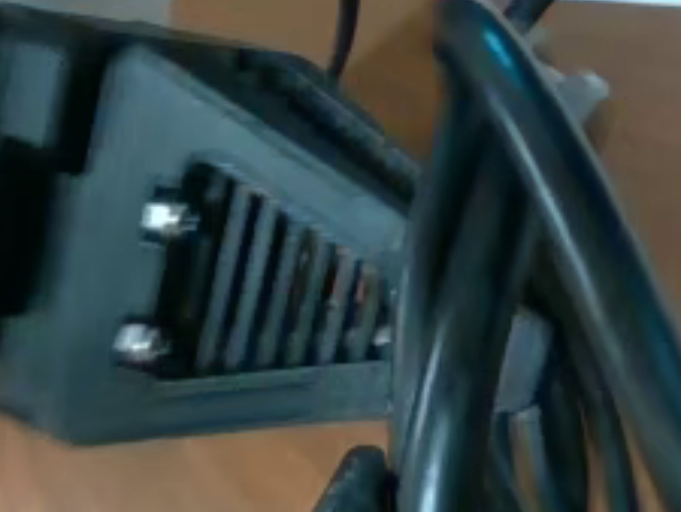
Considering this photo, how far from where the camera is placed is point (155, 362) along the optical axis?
0.511 feet

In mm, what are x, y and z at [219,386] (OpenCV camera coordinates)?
(-18, 20, 156)

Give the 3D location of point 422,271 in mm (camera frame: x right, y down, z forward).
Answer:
(7, 1, 83)

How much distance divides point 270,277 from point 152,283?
18 millimetres

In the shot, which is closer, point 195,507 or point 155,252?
point 155,252

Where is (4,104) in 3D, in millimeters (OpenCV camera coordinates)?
(-50, -23, 152)

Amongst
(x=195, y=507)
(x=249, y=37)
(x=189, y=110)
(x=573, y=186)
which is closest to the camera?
(x=573, y=186)

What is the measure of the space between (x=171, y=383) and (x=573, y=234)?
9.7 cm

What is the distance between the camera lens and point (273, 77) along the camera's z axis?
0.18m

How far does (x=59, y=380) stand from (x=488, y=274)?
0.10 metres

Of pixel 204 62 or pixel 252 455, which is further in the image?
pixel 252 455

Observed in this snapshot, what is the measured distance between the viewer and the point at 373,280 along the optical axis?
148 millimetres

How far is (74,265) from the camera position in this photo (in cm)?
15.5

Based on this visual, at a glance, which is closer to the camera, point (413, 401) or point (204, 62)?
point (413, 401)

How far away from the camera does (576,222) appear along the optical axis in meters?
0.07

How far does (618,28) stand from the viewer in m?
0.83

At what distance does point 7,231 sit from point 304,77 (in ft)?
0.20

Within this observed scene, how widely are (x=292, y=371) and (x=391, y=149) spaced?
0.05 meters

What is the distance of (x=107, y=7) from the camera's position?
0.20 meters

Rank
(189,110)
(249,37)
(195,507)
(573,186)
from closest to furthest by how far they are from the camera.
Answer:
(573,186) → (189,110) → (195,507) → (249,37)

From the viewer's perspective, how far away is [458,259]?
8.1 cm

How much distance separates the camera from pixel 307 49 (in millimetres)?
1062

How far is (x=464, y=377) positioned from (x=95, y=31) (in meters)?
0.10
